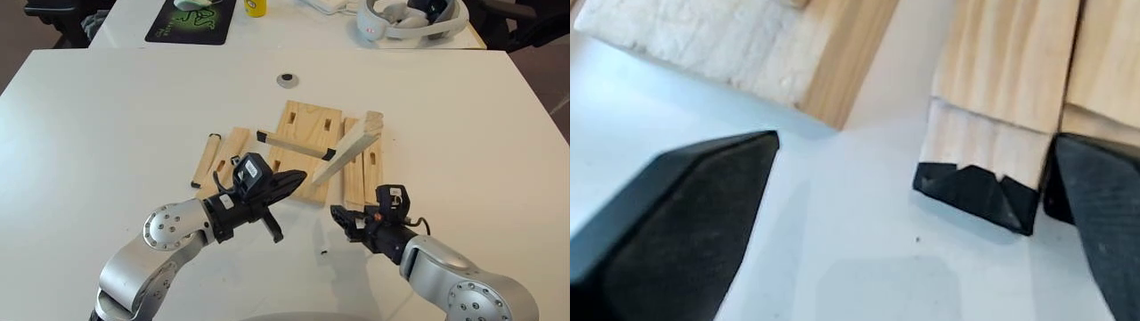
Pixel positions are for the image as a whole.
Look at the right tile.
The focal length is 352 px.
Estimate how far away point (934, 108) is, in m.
0.111
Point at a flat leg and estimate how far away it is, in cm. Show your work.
Position in the image: (1005, 103)
Edge pixels: (952, 14), (1072, 36)
Span in pixels = √((1072 − 952)² + (36 − 14)²) = 122 px
Physical span ≈ 3.6 cm
Distance from the camera = focal length × physical span ÷ span in pixels = 352 × 3.6 ÷ 122 = 10.4 cm
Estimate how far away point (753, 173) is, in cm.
8.6
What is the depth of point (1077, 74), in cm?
10.0
